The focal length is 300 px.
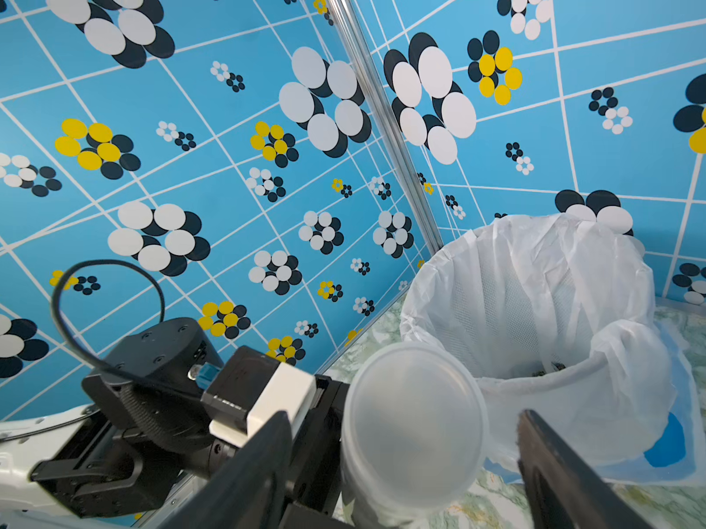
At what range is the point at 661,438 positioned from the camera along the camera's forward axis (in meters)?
0.16

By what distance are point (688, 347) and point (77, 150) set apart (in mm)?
996

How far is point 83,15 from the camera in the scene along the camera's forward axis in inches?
20.30

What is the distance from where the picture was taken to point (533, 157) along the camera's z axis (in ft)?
1.72

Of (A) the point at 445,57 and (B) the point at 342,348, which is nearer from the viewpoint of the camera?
(A) the point at 445,57

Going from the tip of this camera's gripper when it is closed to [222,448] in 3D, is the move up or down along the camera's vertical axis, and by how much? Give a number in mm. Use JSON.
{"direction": "down", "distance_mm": 70}

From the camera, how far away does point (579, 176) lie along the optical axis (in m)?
0.48

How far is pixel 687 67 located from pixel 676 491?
474mm

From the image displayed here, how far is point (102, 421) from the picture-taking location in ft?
0.89

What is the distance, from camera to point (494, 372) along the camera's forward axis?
45.2 centimetres

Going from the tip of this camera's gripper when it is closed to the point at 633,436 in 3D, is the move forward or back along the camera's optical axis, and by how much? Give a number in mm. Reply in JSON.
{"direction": "forward", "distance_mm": 73}

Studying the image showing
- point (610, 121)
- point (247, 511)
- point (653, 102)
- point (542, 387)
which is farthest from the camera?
point (610, 121)

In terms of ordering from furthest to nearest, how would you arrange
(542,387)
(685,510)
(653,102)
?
1. (653,102)
2. (685,510)
3. (542,387)

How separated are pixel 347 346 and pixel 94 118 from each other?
2.093 feet

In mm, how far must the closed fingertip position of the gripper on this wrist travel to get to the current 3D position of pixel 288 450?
38

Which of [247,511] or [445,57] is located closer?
[247,511]

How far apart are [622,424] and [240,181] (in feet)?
2.25

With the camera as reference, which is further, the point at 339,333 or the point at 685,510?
the point at 339,333

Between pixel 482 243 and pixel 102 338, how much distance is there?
0.68m

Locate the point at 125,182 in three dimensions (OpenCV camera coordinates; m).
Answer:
(-0.387, -0.134, 0.577)

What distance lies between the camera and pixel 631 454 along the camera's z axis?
164 mm

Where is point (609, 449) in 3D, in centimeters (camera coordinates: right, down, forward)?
(17.1, 11.6, 17.6)

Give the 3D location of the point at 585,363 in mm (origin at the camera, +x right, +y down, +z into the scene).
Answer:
(169, 68, 193)

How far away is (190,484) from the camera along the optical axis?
656 mm

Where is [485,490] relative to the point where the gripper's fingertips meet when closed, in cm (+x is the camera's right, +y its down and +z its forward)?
(17.0, 24.4, 29.6)

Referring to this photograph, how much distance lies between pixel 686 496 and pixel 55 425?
62.3 cm

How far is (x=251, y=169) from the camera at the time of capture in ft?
2.17
